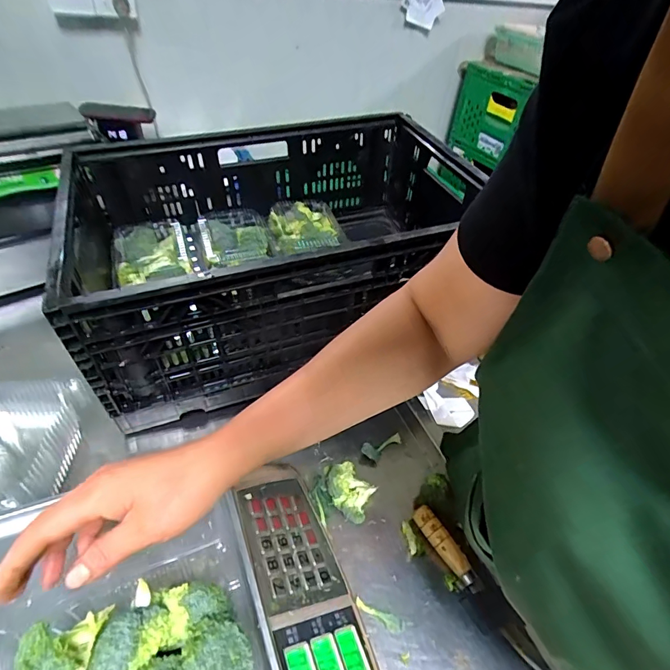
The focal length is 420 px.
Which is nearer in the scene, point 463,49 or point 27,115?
point 27,115

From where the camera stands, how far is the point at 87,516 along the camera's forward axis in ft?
0.876

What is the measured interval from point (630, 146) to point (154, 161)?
2.335 ft

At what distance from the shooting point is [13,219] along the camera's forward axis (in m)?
0.829

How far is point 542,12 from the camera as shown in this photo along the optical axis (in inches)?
53.96

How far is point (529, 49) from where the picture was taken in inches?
49.58

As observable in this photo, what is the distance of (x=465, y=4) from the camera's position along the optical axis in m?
1.263

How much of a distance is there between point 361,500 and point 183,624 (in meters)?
0.265

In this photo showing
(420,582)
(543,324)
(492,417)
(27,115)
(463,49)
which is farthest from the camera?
(463,49)

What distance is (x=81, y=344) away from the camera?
0.450 metres

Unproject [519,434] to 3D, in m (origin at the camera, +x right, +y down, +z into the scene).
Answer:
(0.105, 0.057, 0.240)

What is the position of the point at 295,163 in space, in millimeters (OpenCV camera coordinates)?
(-76, -331, 815)

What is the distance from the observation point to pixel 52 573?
298 mm

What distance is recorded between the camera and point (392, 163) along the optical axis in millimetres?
874

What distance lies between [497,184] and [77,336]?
0.426m

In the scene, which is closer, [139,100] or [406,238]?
[406,238]

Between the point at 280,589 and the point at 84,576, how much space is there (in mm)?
199

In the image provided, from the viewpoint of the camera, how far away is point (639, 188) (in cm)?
18.5

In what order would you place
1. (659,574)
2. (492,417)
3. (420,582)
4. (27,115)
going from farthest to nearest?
(27,115) → (420,582) → (492,417) → (659,574)

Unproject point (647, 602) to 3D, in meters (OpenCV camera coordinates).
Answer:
(0.133, 0.114, 0.179)

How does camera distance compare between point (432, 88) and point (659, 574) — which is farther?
point (432, 88)

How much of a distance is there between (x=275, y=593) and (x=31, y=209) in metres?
0.845

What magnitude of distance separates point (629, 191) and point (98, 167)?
0.740 metres
